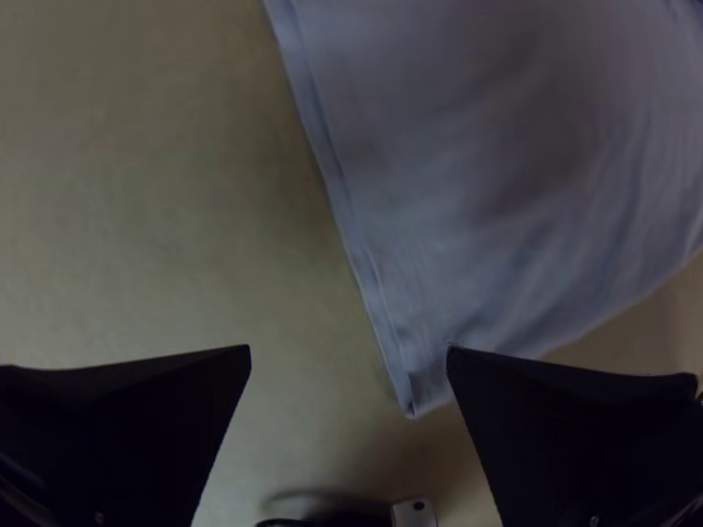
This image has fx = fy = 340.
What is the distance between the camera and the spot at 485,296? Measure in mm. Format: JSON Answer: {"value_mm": 168}
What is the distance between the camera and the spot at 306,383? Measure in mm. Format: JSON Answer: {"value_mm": 168}
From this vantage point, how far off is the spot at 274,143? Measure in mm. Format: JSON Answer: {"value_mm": 154}
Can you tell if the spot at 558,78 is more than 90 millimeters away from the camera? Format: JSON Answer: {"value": true}
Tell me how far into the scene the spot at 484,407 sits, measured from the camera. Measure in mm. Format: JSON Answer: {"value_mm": 82}
